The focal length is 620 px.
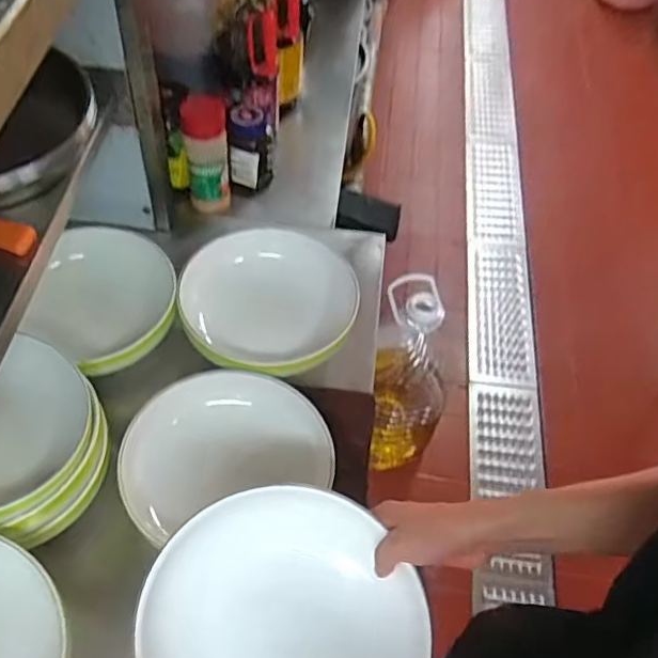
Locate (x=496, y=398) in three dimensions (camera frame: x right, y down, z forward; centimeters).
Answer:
(46.1, 20.6, 178.6)

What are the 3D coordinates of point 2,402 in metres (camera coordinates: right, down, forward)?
(-0.358, 0.080, 0.643)

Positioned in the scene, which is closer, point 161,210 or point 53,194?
point 53,194

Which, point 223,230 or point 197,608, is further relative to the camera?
point 223,230

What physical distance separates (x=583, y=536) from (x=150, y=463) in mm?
444

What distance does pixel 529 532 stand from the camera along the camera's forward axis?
49.0 centimetres

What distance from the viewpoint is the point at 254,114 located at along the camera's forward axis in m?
1.043

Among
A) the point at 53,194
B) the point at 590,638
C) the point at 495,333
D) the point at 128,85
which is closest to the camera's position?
the point at 590,638

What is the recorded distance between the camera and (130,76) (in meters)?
0.848

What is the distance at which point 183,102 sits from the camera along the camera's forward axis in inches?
39.22

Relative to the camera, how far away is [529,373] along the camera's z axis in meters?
1.818

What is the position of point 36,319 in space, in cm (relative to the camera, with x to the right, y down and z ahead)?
(-39.6, -1.1, 81.3)

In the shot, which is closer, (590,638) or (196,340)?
(590,638)

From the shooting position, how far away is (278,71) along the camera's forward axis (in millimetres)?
1142

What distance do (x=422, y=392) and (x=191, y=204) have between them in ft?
2.322

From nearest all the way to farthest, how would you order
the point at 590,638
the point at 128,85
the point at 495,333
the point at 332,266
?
the point at 590,638
the point at 128,85
the point at 332,266
the point at 495,333

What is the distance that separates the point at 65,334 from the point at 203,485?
1.013ft

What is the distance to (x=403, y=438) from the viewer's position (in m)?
1.506

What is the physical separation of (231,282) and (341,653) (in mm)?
560

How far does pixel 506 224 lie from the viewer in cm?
223.8

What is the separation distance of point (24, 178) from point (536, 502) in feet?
2.034

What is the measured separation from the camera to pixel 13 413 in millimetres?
639

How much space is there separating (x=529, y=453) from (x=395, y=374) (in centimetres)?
47.5
